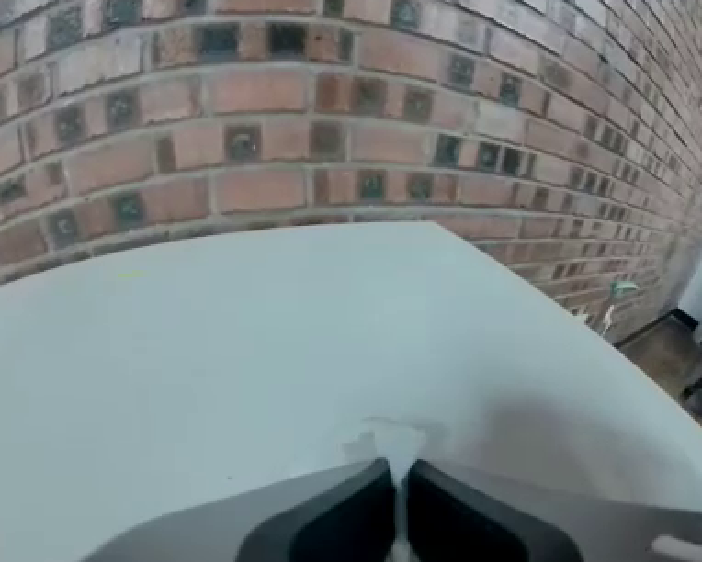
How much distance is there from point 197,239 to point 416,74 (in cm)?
35.5

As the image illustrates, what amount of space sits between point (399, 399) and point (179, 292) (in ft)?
0.679

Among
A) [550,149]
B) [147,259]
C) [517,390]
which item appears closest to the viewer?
[517,390]

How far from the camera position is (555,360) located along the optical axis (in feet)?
0.505

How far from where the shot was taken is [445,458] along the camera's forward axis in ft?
0.343

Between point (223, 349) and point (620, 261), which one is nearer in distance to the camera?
point (223, 349)

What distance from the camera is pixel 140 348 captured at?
0.168 m

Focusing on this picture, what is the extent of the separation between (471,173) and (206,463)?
491 mm

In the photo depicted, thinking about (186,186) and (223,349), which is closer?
(223,349)

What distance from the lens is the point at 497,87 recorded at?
362mm

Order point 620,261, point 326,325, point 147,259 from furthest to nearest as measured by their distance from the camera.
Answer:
point 620,261 > point 147,259 > point 326,325

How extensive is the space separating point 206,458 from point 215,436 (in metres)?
0.012

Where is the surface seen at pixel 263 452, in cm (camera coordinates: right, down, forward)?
(-4.1, 7.5, 10.8)

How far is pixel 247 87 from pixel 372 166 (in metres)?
0.186

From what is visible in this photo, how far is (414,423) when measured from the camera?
12.0cm

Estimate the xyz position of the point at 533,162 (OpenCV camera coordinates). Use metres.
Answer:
(0.334, -0.237, 0.444)

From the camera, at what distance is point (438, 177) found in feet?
1.362

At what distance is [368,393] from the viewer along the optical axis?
137 mm

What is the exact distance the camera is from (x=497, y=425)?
11.5 cm

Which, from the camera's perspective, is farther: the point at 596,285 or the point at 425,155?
the point at 596,285

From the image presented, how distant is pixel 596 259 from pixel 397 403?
908mm

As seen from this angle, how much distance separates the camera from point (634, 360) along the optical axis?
1100mm

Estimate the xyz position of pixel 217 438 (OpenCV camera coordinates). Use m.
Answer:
(-0.065, 0.071, 0.114)
